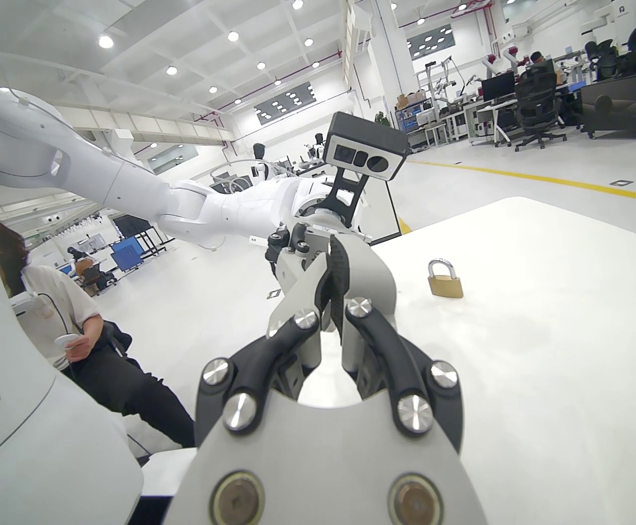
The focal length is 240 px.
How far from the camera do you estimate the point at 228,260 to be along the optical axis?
15.005ft

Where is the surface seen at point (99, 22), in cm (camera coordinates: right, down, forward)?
(-321.9, -327.7, 282.6)

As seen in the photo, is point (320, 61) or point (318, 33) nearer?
point (318, 33)

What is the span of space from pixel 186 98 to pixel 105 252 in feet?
14.275

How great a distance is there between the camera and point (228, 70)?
5.436 metres

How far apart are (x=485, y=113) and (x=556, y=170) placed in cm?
300.6

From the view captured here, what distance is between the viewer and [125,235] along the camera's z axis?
5313 millimetres

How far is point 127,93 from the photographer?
4.593 m

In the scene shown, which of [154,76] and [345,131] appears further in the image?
[154,76]

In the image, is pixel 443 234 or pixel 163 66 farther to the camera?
pixel 163 66

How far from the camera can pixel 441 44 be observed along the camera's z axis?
6.074 m

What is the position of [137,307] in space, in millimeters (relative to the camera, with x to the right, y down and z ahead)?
(-3189, 983, 3873)

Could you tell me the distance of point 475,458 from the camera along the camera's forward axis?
17.5cm

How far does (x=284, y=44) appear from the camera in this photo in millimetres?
5307

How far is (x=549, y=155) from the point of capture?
2.973m

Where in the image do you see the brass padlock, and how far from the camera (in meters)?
[446, 281], 0.347 meters

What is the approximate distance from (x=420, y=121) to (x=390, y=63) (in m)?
1.492

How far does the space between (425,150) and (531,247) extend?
23.669 ft
